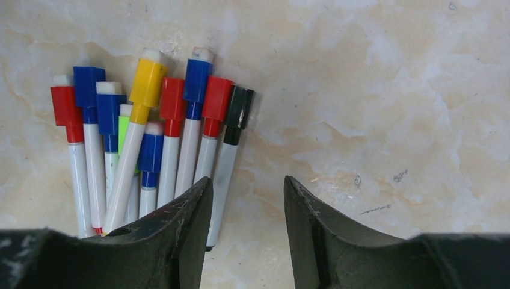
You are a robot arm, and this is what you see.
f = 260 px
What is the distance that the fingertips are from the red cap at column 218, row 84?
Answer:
5.7 centimetres
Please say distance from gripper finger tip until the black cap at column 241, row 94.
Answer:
4.9 centimetres
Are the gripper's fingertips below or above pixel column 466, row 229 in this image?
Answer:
above
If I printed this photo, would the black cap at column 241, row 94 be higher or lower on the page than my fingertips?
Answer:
higher
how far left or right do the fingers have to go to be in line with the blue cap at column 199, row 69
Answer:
left: 2.6 centimetres
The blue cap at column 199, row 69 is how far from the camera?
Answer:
14.1 centimetres
